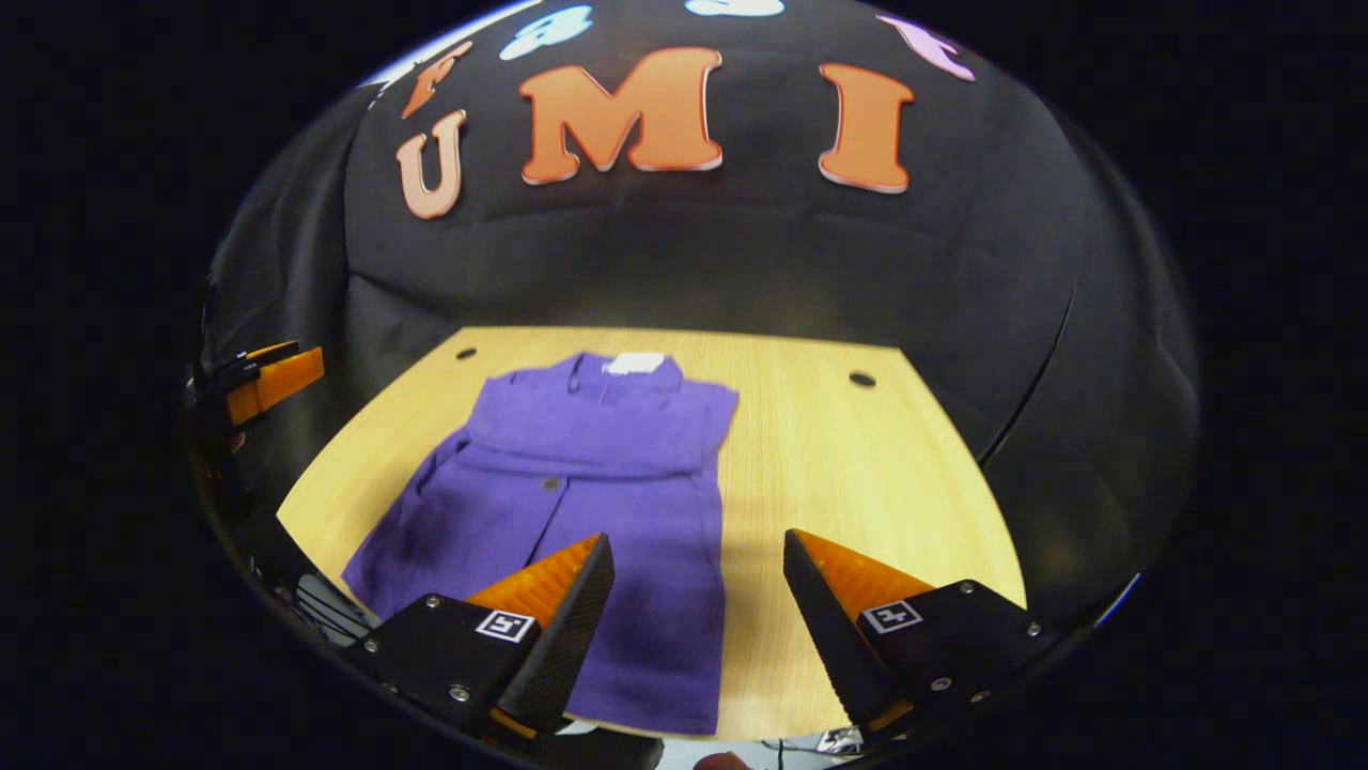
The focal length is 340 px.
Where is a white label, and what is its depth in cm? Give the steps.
Position in the image: (634, 362)
Opposite edges: (605, 364), (661, 361)
Size in pixels = √((661 − 605)² + (364 − 361)²) = 56 px
Real size ≈ 10.6 cm
Distance from the camera = focal length × real size ÷ size in pixels = 340 × 10.6 ÷ 56 = 64.4 cm
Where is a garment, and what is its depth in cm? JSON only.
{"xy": [577, 458], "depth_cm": 38.4}
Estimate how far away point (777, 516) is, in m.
0.34
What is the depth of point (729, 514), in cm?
34.0
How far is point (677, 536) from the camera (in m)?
0.32
